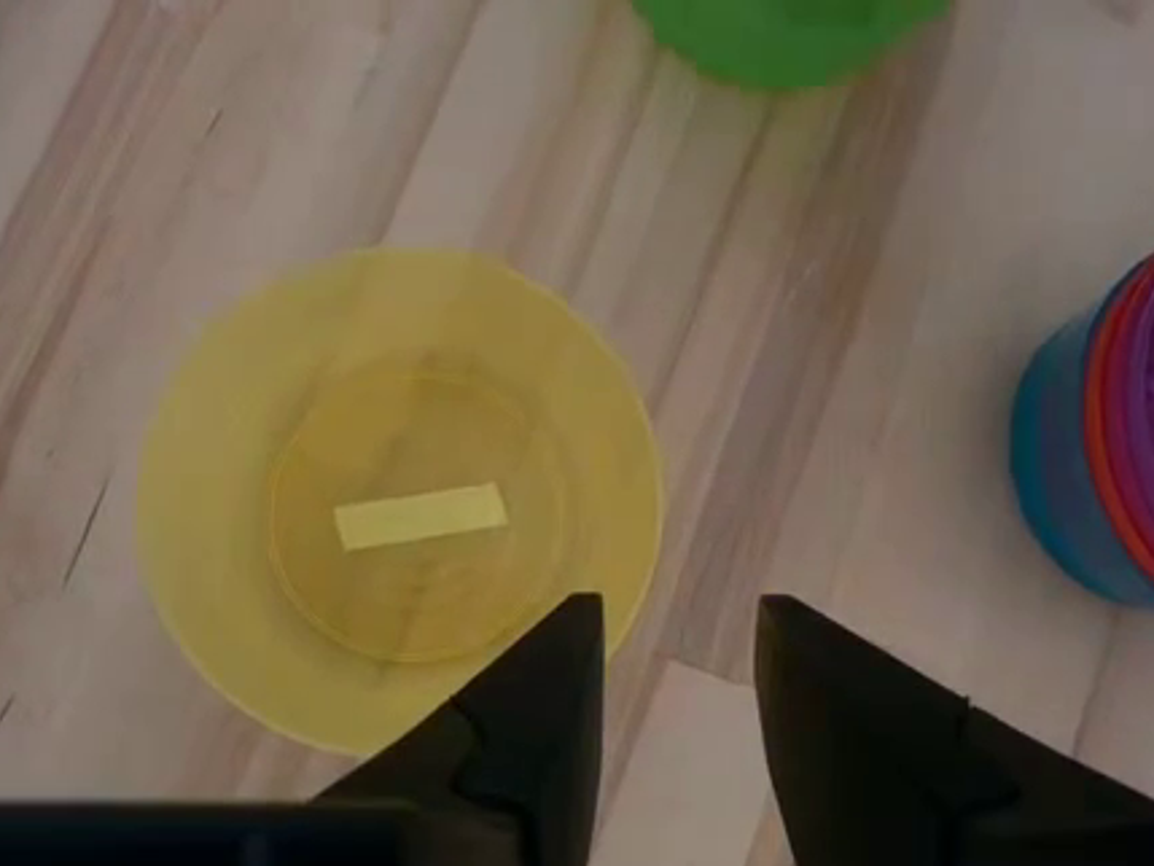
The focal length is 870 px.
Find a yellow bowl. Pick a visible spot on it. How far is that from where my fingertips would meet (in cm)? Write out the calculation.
Where the fingertips would meet: pixel (697, 646), depth ≈ 11.0 cm
Yellow bowl: pixel (399, 474), depth ≈ 23.6 cm
Ahead = object depth - fingertip depth = 23.6 - 11.0 = 12.6 cm
Right of the fingertips ≈ -6.9 cm
Down from the fingertips ≈ -2.4 cm
Total distance = √(ahead² + right² + down²) = √(12.6² + (-6.9)² + (-2.4)²) = 14.6 cm
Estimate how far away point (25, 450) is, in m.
0.219
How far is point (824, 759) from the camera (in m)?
0.081
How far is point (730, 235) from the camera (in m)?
0.264
